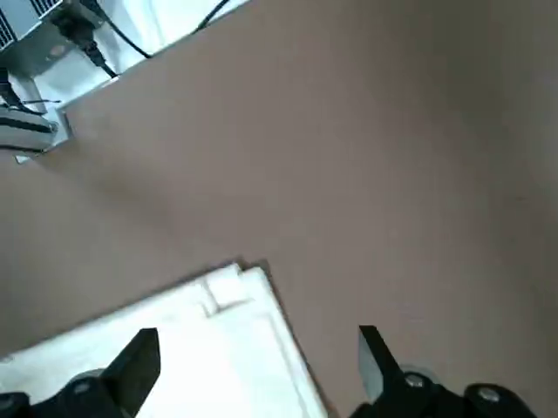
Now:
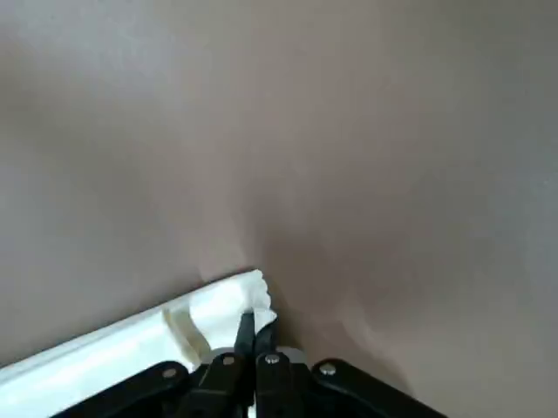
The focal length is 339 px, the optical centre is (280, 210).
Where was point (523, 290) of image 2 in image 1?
[337, 265]
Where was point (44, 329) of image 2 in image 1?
[139, 293]
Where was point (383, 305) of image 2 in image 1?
[286, 274]
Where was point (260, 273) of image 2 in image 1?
[236, 263]
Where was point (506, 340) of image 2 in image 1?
[332, 285]
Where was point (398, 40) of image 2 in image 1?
[288, 167]
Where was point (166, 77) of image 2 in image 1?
[191, 179]
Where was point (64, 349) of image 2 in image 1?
[150, 301]
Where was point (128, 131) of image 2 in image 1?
[175, 202]
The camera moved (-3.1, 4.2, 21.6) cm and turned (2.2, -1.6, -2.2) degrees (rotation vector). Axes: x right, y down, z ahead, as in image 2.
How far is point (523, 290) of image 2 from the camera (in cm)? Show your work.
Same point in image 1: (337, 265)
Lens distortion: small
Without the rotation = (337, 265) rotated by (-2.2, 1.6, 2.2) degrees = (345, 281)
Parallax in x = 345 - 523 = -178 px
Pixels from centre = 345 - 280 = 65 px
Depth = (focal length * move right - pixels from centre * move ahead) / parallax = (339 * (-3.1) - 65 * 21.6) / (-178) = (-1050.9 - 1404) / (-178) = -2454.9 / (-178) = 13.8 cm
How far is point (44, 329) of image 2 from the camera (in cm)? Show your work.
Same point in image 1: (139, 293)
Lens distortion: small
Without the rotation = (139, 293) rotated by (-2.2, 1.6, 2.2) degrees = (145, 301)
Parallax in x = 145 - 44 = 101 px
Pixels from centre = 145 - 280 = -135 px
Depth = (focal length * move right - pixels from centre * move ahead) / parallax = (339 * (-3.1) - (-135) * 21.6) / 101 = (-1050.9 - (-2916)) / 101 = 1865.1 / 101 = 18.5 cm
